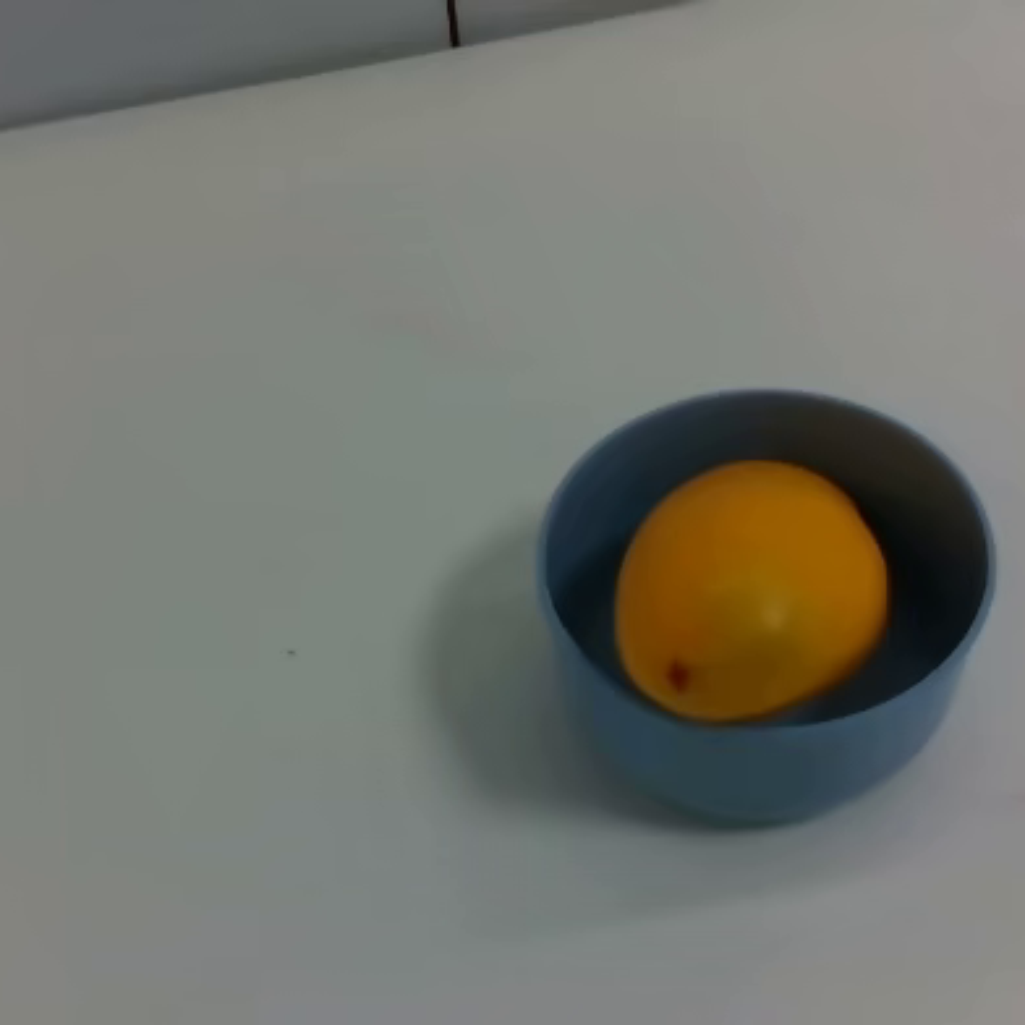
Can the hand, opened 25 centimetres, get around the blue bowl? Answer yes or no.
Yes
